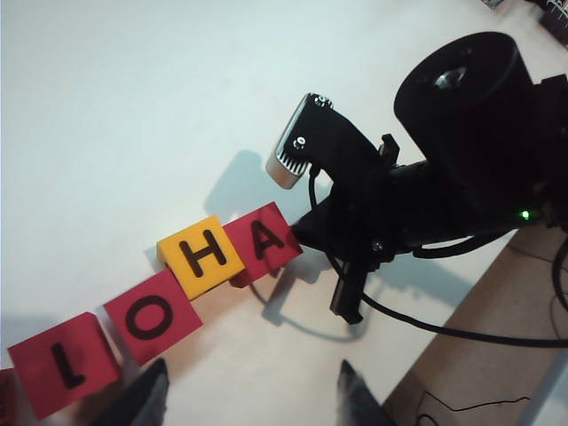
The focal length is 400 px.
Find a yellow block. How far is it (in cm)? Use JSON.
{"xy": [200, 255], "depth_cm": 31.1}
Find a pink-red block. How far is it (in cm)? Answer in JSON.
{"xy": [261, 235], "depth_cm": 33.1}
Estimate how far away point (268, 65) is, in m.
0.441
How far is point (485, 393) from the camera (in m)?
1.241
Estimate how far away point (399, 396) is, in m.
1.147
